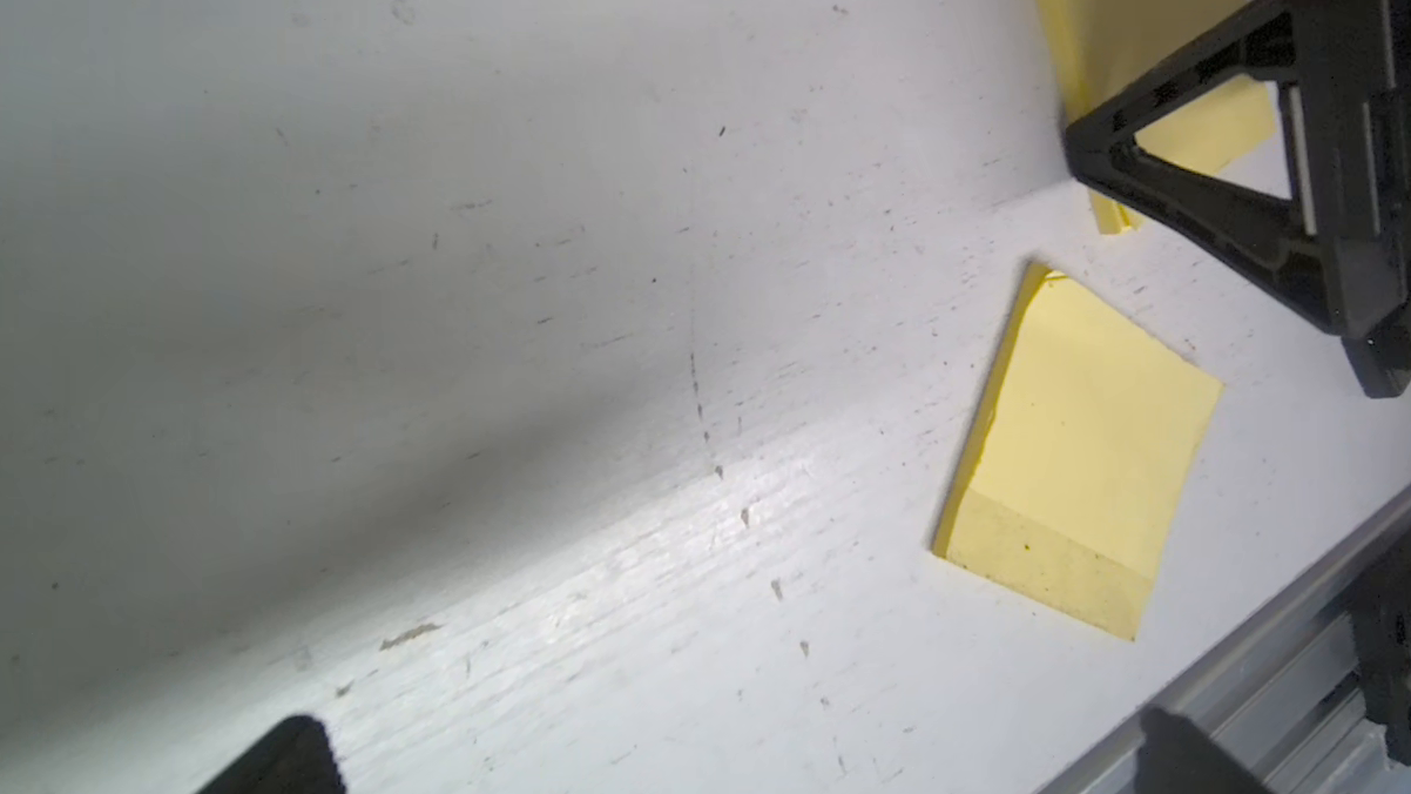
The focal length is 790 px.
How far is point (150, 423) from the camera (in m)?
0.13
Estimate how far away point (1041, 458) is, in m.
0.21
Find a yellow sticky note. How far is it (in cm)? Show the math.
Pixel: (1098, 409)
Opposite edges: (1031, 596), (1127, 320)
Size in the image = sqrt((1127 - 1031)^2 + (596 - 320)^2) = 292 px
True size ≈ 7.6 cm
Distance = focal length * true size / size in the image = 790 * 7.6 / 292 = 20.6 cm
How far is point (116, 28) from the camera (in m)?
0.12
